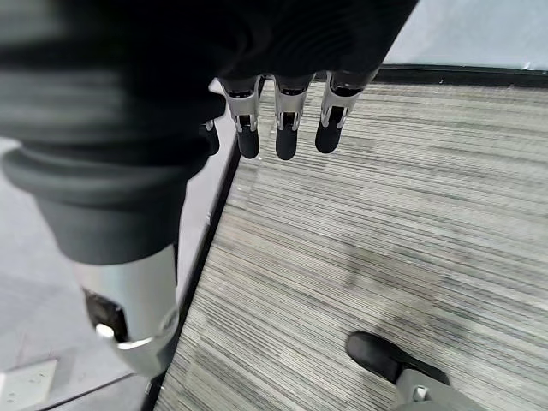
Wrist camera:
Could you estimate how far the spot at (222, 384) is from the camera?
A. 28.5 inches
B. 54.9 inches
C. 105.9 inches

A

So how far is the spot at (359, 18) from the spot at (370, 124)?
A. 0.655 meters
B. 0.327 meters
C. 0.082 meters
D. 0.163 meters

A

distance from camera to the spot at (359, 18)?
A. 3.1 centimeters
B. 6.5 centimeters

B

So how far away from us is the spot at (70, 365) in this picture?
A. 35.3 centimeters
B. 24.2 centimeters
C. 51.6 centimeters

C

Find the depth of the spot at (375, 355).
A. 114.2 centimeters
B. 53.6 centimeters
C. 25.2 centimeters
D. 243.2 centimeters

B

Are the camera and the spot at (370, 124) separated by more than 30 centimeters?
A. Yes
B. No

A

